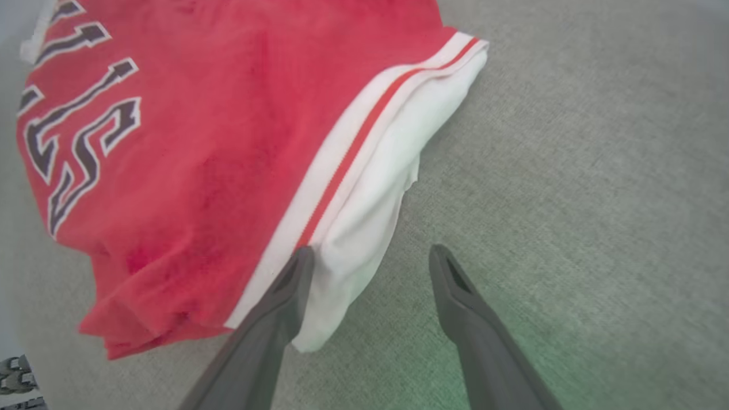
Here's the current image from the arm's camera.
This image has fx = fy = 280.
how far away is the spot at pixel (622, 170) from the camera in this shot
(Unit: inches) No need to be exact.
About 5 in from the camera.

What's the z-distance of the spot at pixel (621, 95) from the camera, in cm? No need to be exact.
Roughly 14 cm from the viewpoint.

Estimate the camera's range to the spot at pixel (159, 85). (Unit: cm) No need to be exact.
12 cm, roughly.

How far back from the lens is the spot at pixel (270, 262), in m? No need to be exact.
0.10 m from the camera.

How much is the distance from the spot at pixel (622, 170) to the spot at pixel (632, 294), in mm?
The distance is about 55 mm.

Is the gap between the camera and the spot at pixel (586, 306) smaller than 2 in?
No.

